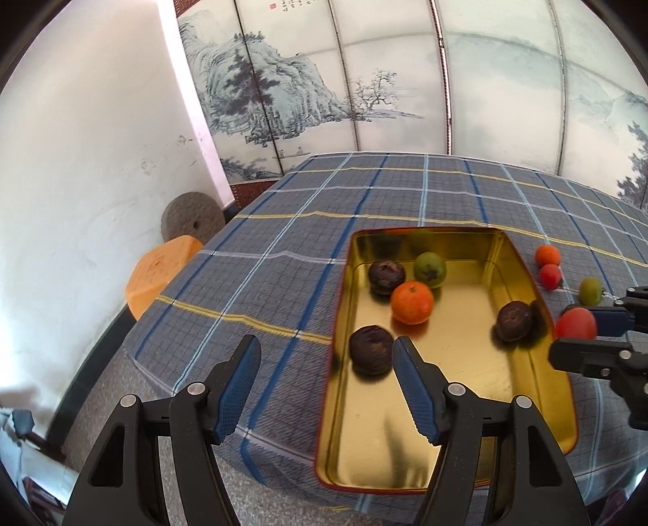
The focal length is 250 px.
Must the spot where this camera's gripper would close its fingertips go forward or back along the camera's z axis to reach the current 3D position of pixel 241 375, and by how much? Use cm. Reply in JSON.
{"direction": "back", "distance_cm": 4.2}

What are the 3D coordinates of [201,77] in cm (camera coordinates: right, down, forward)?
(-76.4, -121.7, 104.1)

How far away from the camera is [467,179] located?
0.425 metres

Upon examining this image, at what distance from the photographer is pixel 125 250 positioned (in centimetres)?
109.5

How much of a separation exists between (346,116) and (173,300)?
1.125 m

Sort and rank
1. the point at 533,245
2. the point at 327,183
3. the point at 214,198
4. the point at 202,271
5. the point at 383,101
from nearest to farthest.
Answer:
1. the point at 533,245
2. the point at 202,271
3. the point at 327,183
4. the point at 383,101
5. the point at 214,198

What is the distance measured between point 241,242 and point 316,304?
196 millimetres

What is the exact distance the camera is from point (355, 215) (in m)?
0.380

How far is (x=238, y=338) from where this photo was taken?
245mm

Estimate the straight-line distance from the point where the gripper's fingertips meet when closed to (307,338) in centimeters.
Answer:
10.6

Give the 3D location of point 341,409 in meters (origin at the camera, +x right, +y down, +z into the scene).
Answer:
(0.012, 0.105, 0.173)

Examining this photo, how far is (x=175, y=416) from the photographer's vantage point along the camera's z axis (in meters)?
0.056

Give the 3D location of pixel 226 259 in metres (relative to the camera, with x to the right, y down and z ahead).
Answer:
(-0.151, -0.023, 0.361)

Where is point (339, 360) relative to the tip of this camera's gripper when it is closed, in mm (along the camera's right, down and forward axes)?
(12, 33, 55)

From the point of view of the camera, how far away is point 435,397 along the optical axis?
7.0 centimetres

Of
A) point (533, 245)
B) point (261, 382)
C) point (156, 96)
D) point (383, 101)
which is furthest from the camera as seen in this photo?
point (156, 96)

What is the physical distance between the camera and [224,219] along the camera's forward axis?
1.628 metres

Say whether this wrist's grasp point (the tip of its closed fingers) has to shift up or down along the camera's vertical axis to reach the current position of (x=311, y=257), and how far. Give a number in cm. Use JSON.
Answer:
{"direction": "up", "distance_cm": 5.5}

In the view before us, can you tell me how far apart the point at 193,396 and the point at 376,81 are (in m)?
1.165

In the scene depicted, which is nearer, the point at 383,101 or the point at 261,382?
the point at 261,382

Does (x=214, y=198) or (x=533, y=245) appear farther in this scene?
(x=214, y=198)

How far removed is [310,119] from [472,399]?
1.341 m

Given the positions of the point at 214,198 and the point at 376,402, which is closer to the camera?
the point at 376,402

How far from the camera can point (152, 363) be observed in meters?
0.235

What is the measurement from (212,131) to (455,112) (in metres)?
1.430

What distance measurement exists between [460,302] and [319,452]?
19.2cm

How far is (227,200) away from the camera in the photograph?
5.597 feet
